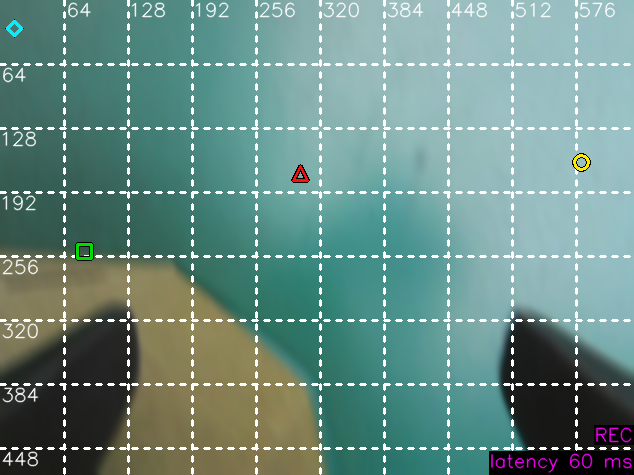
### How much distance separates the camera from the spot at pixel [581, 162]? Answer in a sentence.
Measured from the camera, the spot at pixel [581, 162] is 24.8 centimetres away.

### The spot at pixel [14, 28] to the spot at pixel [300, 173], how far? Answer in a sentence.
The spot at pixel [14, 28] and the spot at pixel [300, 173] sit about 18.7 centimetres from each other.

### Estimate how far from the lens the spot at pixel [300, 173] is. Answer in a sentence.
The spot at pixel [300, 173] lies at roughly 26.7 centimetres from the camera.

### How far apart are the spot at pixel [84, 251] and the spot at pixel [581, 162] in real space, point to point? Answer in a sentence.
The real-world distance between the spot at pixel [84, 251] and the spot at pixel [581, 162] is approximately 27.4 centimetres.

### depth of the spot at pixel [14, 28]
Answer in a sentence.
The distance from the camera to the spot at pixel [14, 28] is 28.5 centimetres.

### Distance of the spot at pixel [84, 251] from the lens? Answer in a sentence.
Along the camera's viewing axis, the spot at pixel [84, 251] is 28.6 centimetres out.

